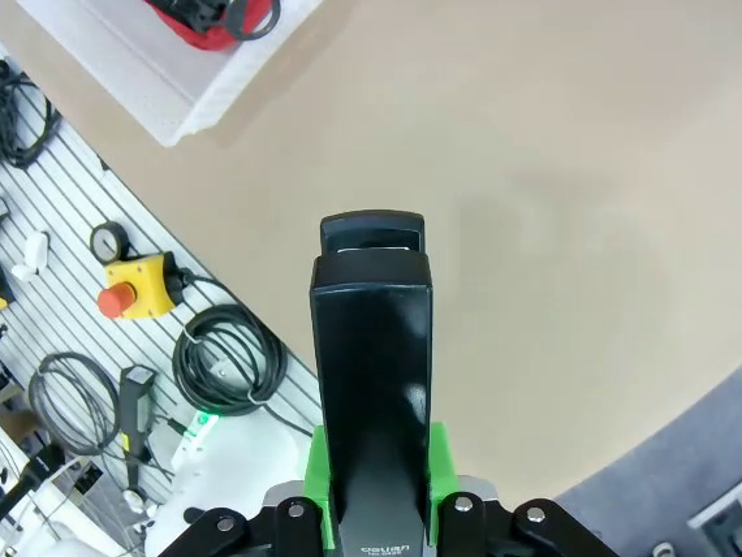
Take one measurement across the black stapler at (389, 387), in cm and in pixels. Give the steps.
True span ≈ 2.5 cm
Opposite edges: (319, 387), (430, 387)
Span in pixels = 430 - 319 = 111 px
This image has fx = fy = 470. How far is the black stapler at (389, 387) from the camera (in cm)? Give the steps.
Distance = focal length · true span / span in pixels = 470 · 2.5 / 111 = 10.6 cm
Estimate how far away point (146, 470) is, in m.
0.721
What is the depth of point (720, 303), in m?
0.353
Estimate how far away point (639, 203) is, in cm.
33.5
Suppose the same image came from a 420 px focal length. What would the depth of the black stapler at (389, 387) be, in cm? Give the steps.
Distance = focal length · true span / span in pixels = 420 · 2.5 / 111 = 9.5 cm
